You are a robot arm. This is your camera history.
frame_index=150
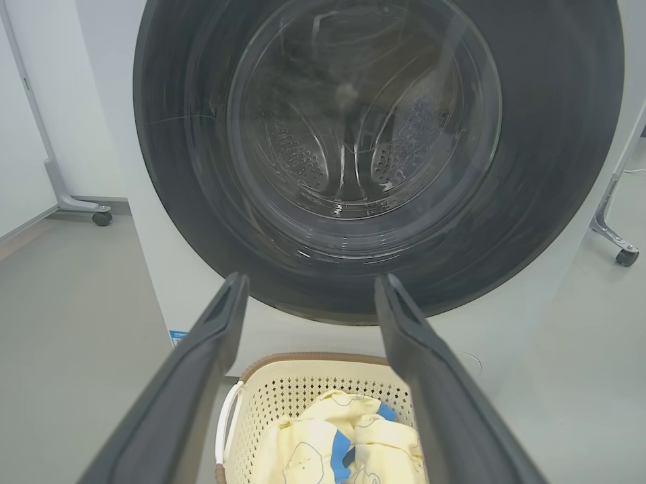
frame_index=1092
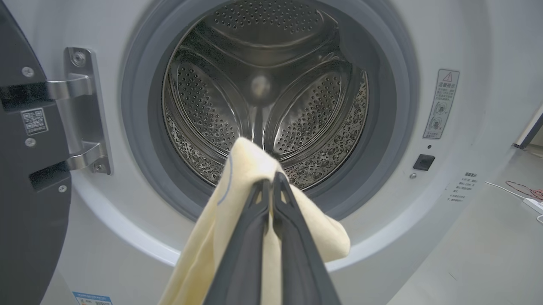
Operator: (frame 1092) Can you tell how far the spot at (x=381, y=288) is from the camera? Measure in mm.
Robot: 377 mm
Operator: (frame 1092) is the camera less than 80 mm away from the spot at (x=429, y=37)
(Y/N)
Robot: N
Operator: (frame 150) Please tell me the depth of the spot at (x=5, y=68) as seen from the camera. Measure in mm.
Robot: 844 mm
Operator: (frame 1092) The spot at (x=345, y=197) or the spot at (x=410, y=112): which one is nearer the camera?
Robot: The spot at (x=410, y=112)
